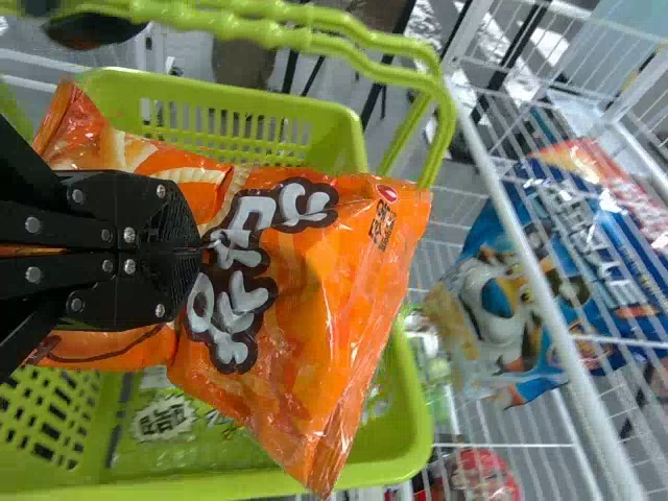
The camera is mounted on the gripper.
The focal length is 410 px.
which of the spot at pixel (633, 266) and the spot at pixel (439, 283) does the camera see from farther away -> The farther one is the spot at pixel (439, 283).
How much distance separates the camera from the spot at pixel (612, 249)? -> Somewhere near 42.3 centimeters.
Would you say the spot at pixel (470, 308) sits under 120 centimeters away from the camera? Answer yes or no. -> yes
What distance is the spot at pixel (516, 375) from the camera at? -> Around 47.1 centimeters.
